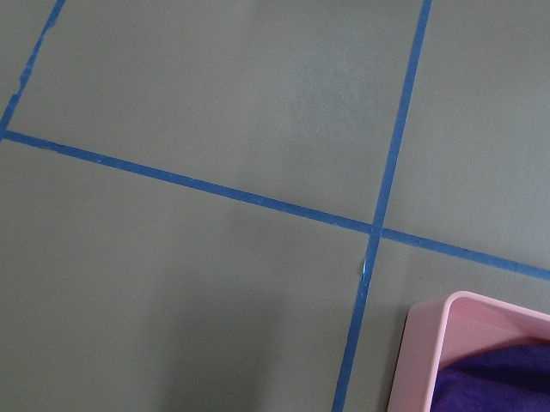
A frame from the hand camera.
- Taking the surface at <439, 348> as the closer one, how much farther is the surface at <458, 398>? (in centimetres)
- 5.6 cm.
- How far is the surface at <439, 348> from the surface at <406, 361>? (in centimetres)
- 7.0 cm.
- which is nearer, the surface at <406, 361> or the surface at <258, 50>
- The surface at <406, 361>.
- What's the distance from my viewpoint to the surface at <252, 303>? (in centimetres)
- 37.7 cm.
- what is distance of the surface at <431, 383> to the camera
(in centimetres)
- 27.3 cm.
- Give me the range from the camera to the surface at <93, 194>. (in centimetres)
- 40.1 cm.
